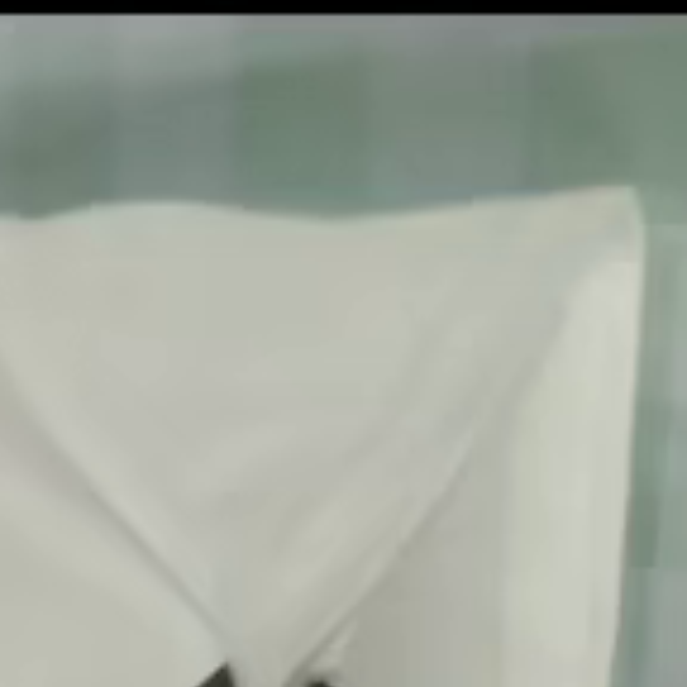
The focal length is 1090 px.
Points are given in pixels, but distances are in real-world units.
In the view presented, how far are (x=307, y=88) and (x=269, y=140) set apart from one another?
17 millimetres

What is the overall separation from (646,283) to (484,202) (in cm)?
4.4

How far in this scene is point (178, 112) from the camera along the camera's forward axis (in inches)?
12.49

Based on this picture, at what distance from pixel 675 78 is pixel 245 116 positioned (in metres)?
0.112

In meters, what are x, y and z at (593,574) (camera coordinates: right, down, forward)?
(0.063, 0.058, 0.275)

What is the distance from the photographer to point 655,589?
26.8 cm

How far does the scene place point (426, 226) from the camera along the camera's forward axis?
0.286 meters

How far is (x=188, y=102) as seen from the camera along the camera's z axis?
0.316m

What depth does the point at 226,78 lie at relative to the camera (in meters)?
0.309

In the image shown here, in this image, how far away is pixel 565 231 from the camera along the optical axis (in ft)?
0.888

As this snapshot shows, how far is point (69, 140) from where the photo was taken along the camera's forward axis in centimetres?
33.6

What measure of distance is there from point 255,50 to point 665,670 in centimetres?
19.3

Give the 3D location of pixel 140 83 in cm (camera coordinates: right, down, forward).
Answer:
(-5.9, -7.5, 32.2)

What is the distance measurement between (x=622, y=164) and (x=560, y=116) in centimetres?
1.9

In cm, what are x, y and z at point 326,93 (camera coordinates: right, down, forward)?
(-0.5, -6.5, 29.6)

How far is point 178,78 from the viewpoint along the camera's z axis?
12.46 inches

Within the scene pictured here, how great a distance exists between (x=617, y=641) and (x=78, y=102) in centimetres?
21.7

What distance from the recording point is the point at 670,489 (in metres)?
0.265
